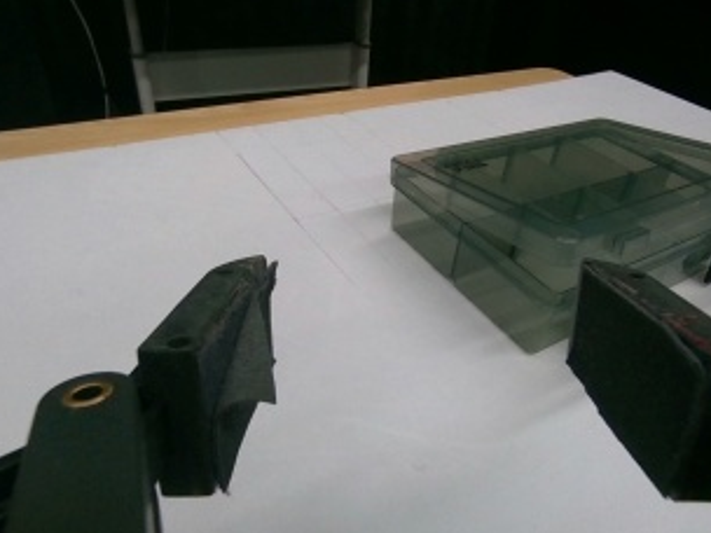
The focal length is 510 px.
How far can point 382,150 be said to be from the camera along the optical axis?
0.534m

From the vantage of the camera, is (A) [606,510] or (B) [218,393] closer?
(B) [218,393]

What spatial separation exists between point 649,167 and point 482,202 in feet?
0.645

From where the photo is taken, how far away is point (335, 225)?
16.33 inches

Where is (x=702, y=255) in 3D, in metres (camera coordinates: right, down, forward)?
(0.245, -0.007, 0.348)

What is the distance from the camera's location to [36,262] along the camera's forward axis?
0.342m

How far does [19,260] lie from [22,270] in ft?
0.037

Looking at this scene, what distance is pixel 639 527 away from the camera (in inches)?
8.90

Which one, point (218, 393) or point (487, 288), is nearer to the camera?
point (218, 393)

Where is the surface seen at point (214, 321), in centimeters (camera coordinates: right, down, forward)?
(-2.1, 0.8, 7.5)

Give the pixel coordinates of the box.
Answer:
(578, 211)

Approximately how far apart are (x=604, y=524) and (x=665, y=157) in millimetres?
300

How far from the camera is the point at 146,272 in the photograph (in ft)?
1.138

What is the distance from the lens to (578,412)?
0.277 meters

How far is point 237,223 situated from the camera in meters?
0.406

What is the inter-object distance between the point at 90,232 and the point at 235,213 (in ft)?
0.348

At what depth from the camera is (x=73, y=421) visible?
2.41 inches
